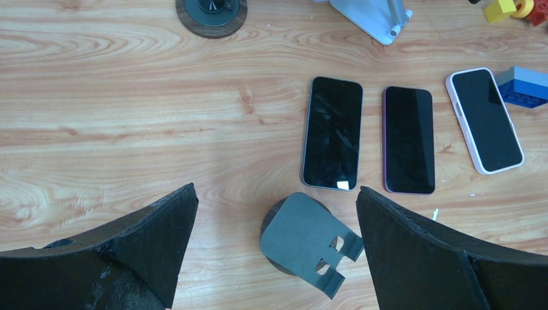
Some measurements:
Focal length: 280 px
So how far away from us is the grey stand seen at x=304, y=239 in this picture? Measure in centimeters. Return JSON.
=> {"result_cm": 26.8}
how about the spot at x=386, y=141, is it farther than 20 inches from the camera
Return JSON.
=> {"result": false}
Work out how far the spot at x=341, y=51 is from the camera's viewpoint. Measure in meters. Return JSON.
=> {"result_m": 0.393}
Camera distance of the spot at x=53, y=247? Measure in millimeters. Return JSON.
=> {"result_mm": 70}
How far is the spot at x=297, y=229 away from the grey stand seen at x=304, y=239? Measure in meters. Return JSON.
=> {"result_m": 0.013}
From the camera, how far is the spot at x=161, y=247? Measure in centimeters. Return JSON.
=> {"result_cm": 10.2}
